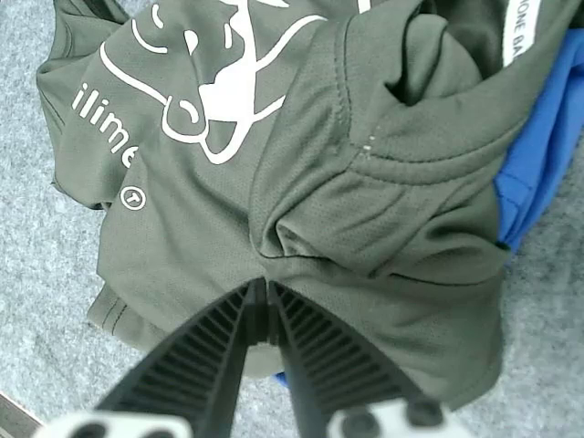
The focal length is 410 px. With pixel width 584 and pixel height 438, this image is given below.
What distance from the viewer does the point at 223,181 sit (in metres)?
0.17

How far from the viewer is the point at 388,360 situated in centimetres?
9.2

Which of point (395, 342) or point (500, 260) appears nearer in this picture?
point (500, 260)

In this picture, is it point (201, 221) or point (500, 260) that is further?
point (201, 221)

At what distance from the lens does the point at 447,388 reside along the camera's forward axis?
15.4 cm

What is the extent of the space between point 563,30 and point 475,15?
41 mm

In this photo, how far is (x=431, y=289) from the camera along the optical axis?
136mm

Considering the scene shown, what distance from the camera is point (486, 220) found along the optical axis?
0.408ft

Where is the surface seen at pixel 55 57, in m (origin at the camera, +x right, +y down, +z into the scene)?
(-0.149, -0.103, 0.262)

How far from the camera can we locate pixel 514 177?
13.0 cm

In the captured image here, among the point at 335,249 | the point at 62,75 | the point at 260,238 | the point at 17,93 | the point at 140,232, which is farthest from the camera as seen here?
the point at 17,93

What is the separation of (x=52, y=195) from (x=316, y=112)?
210 millimetres

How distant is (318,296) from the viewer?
153 millimetres

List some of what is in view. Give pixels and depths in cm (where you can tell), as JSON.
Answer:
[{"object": "dark green shirt", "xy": [274, 182], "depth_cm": 14.5}, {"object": "blue shirt", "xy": [547, 137]}]

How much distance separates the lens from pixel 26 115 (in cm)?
27.8

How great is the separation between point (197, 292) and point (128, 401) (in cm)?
11.6

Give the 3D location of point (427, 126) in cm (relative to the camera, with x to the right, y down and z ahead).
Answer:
(3.7, -2.5, 11.0)

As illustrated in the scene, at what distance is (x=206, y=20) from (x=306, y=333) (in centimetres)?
13.2
